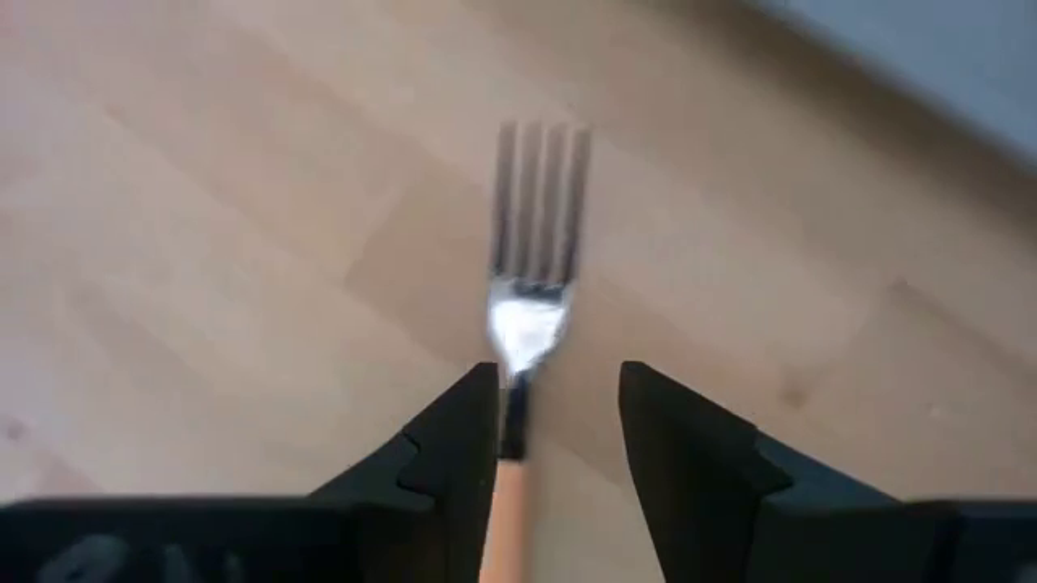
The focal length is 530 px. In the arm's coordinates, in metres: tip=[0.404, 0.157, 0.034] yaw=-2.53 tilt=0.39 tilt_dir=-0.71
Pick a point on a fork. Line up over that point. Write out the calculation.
Fork: at (530, 308)
Going straight down, the gripper lands at: (568, 355)
Gap right in the picture ≈ -0.011 m
Gap up in the picture ≈ 0.014 m
Picture right, in the arm's axes = (cos(yaw), sin(yaw)) = (cos(-2.53), sin(-2.53)) = (-0.819, -0.574)
Picture up, in the arm's axes = (-sin(yaw), cos(yaw)) = (0.574, -0.819)
Move = gap right · picture right + gap up · picture up = -0.011 · (-0.819, -0.574) + 0.014 · (0.574, -0.819) = (0.017, -0.005) m
Goal = tip + move = (0.404, 0.157) + (0.017, -0.005) = (0.421, 0.152) m
Length of the move = √(0.017² + (-0.005)²) = 0.018 m
Lined up before the move (within 0.02 m)? 0.018 < 0.02, so yes
